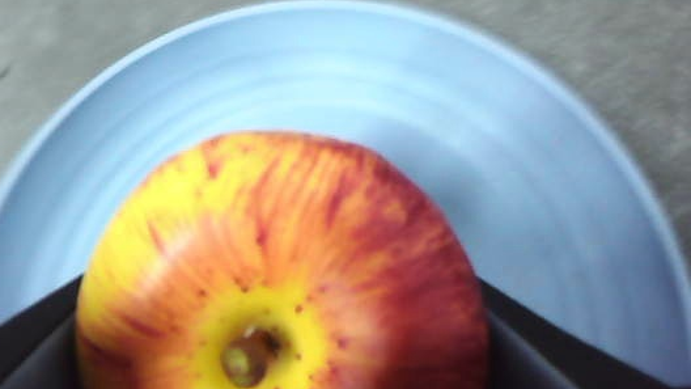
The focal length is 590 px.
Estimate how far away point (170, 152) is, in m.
0.19
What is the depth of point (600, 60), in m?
0.20
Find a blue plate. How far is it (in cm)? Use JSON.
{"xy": [558, 220], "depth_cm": 17.9}
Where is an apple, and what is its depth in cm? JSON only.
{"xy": [276, 282], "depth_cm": 8.3}
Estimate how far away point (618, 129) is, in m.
0.19
